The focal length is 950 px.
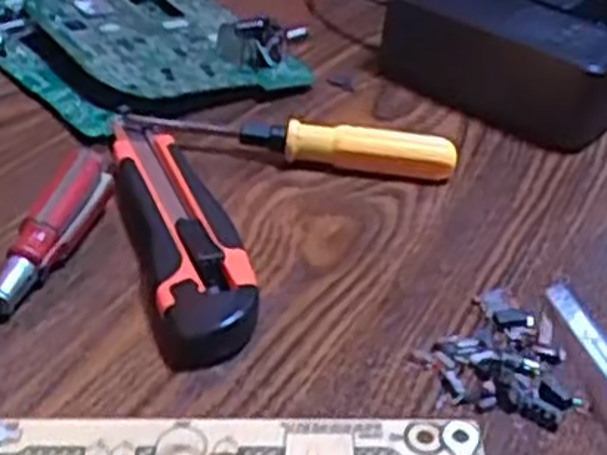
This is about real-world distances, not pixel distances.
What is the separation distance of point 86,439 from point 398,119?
1.078 ft

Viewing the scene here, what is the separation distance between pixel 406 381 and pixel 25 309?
14.8 centimetres

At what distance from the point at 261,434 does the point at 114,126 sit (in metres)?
0.27

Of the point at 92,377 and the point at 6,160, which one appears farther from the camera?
the point at 6,160

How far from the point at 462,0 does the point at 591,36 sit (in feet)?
0.24

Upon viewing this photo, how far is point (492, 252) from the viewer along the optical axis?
42.1 centimetres

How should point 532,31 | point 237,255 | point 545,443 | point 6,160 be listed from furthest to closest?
1. point 532,31
2. point 6,160
3. point 237,255
4. point 545,443

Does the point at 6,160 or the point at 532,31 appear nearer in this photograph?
the point at 6,160

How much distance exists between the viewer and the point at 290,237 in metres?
0.42

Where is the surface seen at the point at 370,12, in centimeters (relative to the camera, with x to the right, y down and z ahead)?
(4.0, -12.8, 56.9)

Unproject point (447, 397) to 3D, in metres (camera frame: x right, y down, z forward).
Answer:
(0.053, 0.062, 0.348)

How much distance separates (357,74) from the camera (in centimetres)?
54.0

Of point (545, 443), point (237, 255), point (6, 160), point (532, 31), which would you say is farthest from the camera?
point (532, 31)

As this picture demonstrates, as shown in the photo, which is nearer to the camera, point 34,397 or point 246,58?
point 34,397

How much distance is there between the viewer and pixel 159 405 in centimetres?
33.6

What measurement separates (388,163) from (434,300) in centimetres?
8.7

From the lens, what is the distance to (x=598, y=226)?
446mm

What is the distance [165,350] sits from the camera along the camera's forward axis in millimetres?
352

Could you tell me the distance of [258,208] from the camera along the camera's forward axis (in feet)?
1.42

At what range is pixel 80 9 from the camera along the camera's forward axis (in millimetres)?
546

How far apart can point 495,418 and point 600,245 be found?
12.8 cm

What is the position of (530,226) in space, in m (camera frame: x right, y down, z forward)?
(0.105, -0.001, 0.442)

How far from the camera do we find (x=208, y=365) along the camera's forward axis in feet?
1.15
